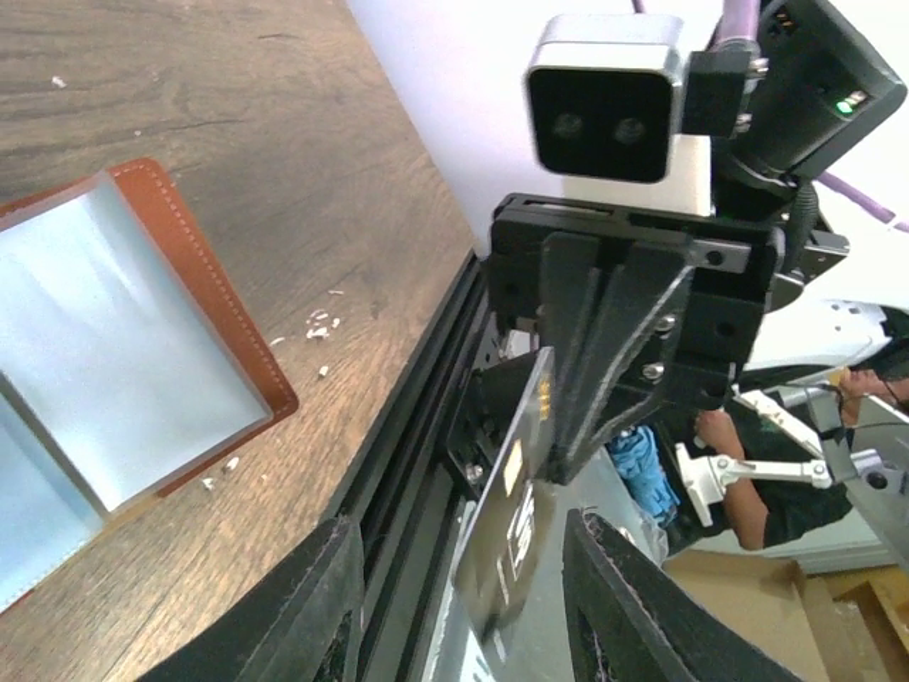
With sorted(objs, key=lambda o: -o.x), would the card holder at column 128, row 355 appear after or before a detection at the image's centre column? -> after
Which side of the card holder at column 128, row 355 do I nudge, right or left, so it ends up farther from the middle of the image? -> right
